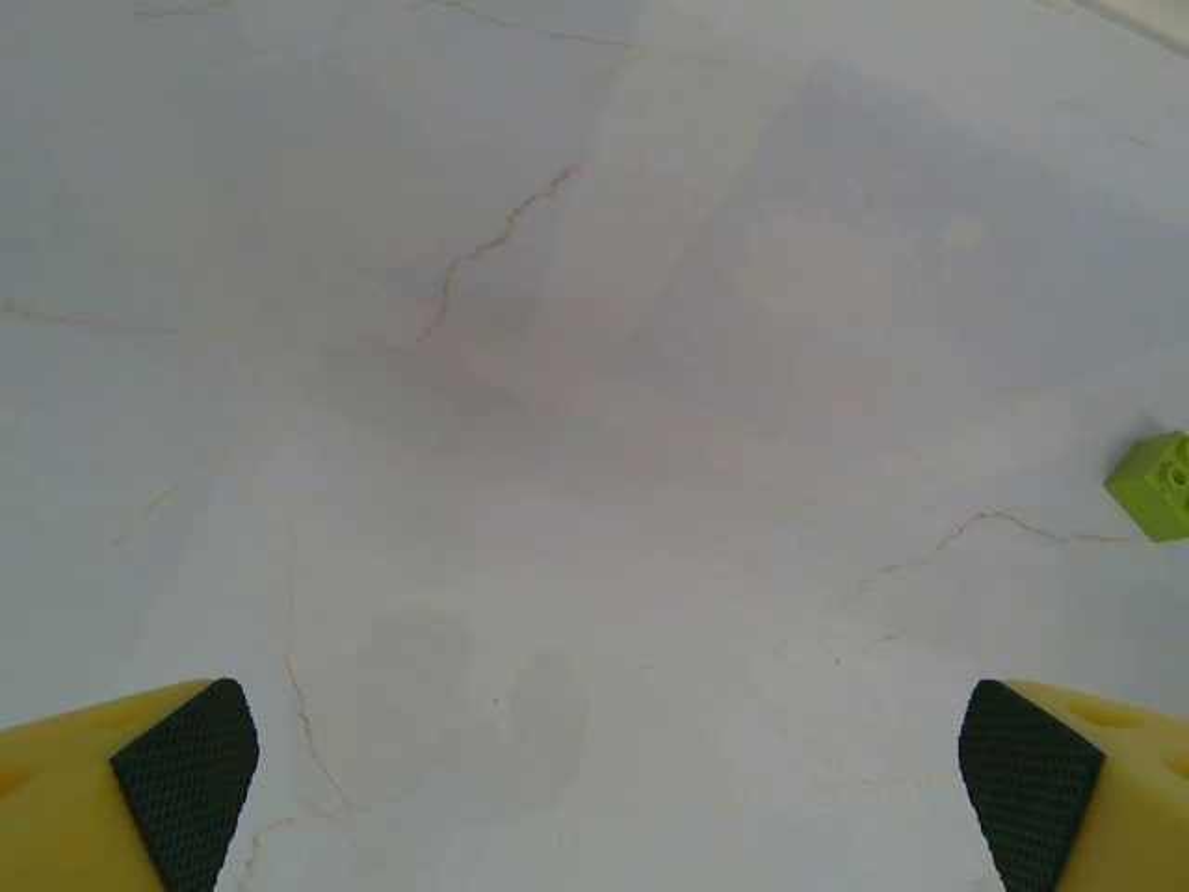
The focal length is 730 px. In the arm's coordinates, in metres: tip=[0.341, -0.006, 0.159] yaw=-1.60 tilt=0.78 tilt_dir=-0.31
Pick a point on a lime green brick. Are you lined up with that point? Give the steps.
Lime green brick: at (1156, 489)
Where the gripper would land if it went straight down: (491, 690)
Offset right in the picture ≈ 0.257 m
Offset up in the picture ≈ 0.069 m
Picture right, in the arm's axes = (cos(yaw), sin(yaw)) = (cos(-1.60), sin(-1.60)) = (-0.029, -1.000)
Picture up, in the arm's axes = (-sin(yaw), cos(yaw)) = (1.000, -0.029)
Move = offset right × picture right + offset up × picture up = 0.257 × (-0.029, -1.000) + 0.069 × (1.000, -0.029) = (0.062, -0.259) m
Goal = tip + move = (0.341, -0.006) + (0.062, -0.259) = (0.403, -0.265) m
Distance to move = √(0.062² + (-0.259)²) = 0.266 m
Lined up (within 0.02 m)? 0.266 ≥ 0.02, so no
